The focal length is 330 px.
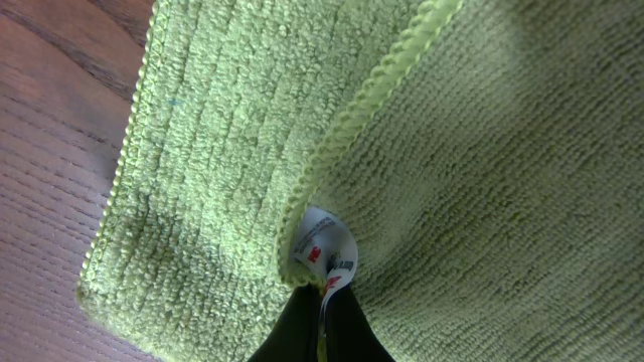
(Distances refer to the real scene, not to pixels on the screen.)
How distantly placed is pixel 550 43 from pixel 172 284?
0.115 metres

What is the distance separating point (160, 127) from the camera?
84mm

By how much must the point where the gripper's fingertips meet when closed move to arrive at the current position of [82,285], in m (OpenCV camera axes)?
(-0.075, -0.001, 0.008)

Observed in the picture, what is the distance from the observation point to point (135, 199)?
0.296ft

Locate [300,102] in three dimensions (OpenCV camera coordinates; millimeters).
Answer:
(-4, -19, 78)

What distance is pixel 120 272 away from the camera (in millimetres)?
95

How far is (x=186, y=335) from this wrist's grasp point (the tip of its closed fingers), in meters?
0.043

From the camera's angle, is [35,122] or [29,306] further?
[29,306]

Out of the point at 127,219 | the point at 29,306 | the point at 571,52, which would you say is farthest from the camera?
the point at 29,306

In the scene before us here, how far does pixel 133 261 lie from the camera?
0.094 m

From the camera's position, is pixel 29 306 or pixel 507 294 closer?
pixel 507 294

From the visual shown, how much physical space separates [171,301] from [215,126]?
0.056 metres

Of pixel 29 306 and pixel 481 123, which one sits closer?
pixel 481 123

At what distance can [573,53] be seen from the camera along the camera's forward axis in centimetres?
6.9

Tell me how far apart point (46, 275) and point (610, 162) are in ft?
0.543

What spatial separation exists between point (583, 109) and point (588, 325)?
0.059 metres

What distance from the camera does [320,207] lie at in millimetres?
85

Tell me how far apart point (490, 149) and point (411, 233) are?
2.8cm

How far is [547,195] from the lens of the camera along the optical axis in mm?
79

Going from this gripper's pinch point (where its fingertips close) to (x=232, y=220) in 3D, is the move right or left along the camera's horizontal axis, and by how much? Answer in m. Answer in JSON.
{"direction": "left", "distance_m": 0.023}

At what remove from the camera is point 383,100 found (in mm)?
76

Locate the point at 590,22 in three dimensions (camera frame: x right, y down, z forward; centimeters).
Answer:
(5.7, -3.3, 6.8)

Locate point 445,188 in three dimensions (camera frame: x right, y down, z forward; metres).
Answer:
(0.031, 0.002, 0.080)

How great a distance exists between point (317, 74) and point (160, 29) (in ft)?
0.127

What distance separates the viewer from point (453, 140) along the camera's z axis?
77mm

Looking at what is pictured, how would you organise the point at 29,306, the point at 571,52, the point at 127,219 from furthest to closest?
the point at 29,306 > the point at 127,219 > the point at 571,52

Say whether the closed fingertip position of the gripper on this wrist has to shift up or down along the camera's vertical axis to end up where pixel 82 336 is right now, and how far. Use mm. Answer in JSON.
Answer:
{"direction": "down", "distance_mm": 22}
